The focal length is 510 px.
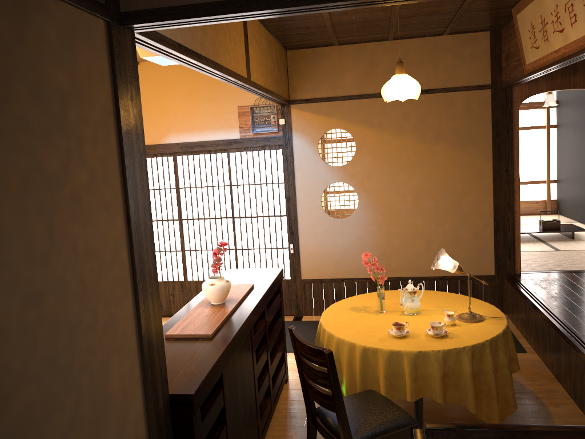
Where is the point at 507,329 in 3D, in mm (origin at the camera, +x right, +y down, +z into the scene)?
(1436, 834, 3390)

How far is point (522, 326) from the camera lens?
16.2ft

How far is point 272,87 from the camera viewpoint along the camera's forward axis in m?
4.71

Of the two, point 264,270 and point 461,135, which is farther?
point 461,135

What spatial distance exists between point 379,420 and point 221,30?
247cm

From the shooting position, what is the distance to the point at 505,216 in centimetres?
545

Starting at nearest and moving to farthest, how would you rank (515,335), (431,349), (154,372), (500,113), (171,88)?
1. (154,372)
2. (431,349)
3. (515,335)
4. (500,113)
5. (171,88)

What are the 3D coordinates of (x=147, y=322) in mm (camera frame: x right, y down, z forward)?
(-560, 451, 1950)

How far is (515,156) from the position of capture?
537cm

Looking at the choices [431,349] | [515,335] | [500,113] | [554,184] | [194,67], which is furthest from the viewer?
[554,184]

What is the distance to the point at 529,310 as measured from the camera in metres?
4.67

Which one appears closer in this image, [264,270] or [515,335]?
[264,270]

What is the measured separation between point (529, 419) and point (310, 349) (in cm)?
193

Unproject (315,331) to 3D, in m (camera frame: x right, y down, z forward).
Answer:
(0.24, 1.35, 5.39)

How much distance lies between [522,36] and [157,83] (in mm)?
3857

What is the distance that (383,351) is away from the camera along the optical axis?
10.2 feet

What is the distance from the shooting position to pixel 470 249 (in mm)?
5553

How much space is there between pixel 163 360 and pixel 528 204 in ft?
29.1

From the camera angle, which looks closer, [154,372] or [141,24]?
[141,24]

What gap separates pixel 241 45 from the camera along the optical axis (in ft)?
12.0

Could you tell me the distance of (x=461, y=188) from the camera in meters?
5.49

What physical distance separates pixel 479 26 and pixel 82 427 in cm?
495

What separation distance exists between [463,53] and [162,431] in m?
4.74
